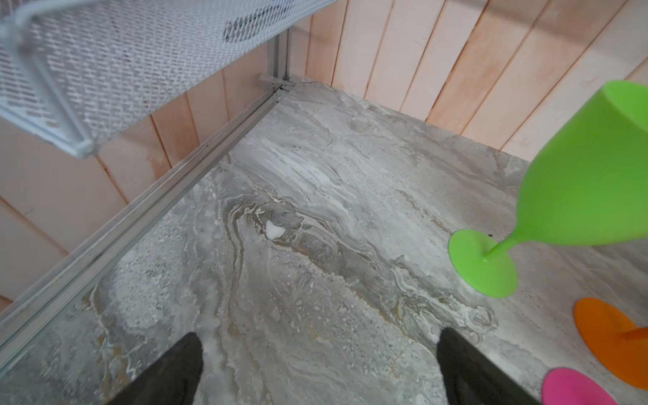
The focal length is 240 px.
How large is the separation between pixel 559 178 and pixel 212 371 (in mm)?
266

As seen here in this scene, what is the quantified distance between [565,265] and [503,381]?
319 mm

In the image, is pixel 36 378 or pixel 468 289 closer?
pixel 36 378

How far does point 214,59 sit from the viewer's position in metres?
0.16

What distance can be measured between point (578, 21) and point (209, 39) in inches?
17.30

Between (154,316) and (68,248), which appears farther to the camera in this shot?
(68,248)

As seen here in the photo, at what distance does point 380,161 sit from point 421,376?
234mm

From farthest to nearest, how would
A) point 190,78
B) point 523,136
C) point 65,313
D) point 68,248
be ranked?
point 523,136 > point 68,248 > point 65,313 > point 190,78

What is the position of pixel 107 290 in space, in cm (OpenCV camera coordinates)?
(-17.1, 6.5, 18.4)

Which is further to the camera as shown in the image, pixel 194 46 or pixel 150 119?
pixel 150 119

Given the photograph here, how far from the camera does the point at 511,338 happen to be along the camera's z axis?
0.723ft

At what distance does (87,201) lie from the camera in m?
0.23

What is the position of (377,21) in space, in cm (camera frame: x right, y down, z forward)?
(8.3, -26.3, 38.1)

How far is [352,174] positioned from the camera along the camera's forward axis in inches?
12.31

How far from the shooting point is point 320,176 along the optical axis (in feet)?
0.98

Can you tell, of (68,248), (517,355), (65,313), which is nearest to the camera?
(65,313)

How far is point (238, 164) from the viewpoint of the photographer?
28.8 centimetres

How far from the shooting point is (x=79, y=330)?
166 millimetres

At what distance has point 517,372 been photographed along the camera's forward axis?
20.3 cm

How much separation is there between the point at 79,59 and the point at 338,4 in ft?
1.32

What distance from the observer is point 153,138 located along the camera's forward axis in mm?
281

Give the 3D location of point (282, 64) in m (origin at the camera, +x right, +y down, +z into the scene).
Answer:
(-0.078, -0.240, 0.450)

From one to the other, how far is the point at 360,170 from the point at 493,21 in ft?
0.88
